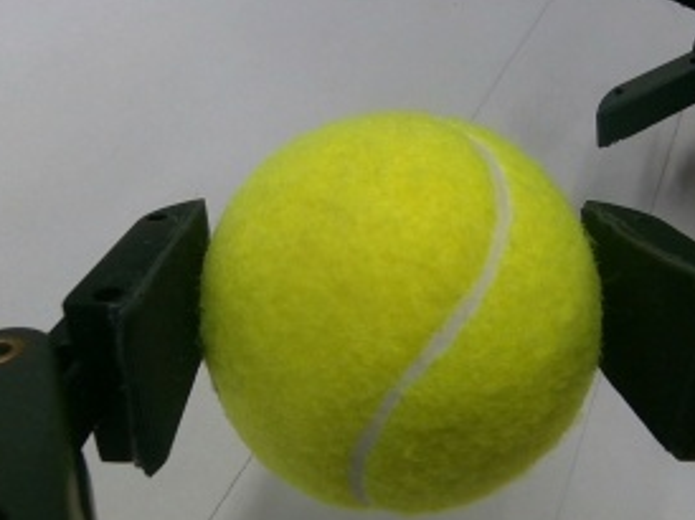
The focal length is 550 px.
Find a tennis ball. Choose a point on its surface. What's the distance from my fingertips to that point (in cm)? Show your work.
Where the fingertips would meet: at (381, 263), depth ≈ 10.8 cm
Tennis ball: at (399, 290), depth ≈ 7.5 cm
Forward = object depth − fingertip depth = 7.5 − 10.8 = -3.3 cm
Right of the fingertips ≈ 0.1 cm
Down from the fingertips ≈ 0.5 cm
Total distance = √(forward² + right² + down²) = √((-3.3)² + 0.1² + 0.5²) = 3.3 cm
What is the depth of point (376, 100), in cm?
25.6
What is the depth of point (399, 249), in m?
0.075
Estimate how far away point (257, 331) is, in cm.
8.3
